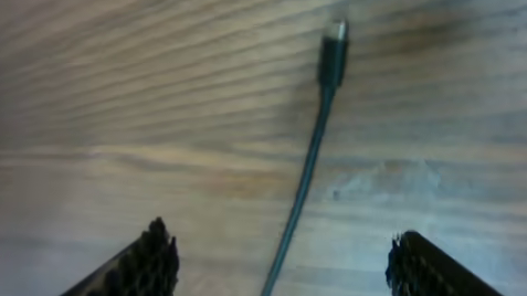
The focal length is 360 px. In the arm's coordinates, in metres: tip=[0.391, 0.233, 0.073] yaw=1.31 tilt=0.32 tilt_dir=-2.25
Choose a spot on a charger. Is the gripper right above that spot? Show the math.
Charger: pixel (305, 176)
Spot straight below the gripper: (343, 145)
Offset right in the picture ≈ -0.018 m
Offset up in the picture ≈ -0.018 m
Picture right, in the arm's axes = (cos(yaw), sin(yaw)) = (cos(1.31), sin(1.31)) = (0.258, 0.966)
Picture up, in the arm's axes = (-sin(yaw), cos(yaw)) = (-0.966, 0.258)
Move = offset right × picture right + offset up × picture up = -0.018 × (0.258, 0.966) + (-0.018) × (-0.966, 0.258) = (0.013, -0.022) m
Goal = tip + move = (0.391, 0.233) + (0.013, -0.022) = (0.404, 0.211) m
Distance to move = √(0.013² + (-0.022)²) = 0.026 m
Lined up (within 0.02 m)? 0.026 ≥ 0.02, so no
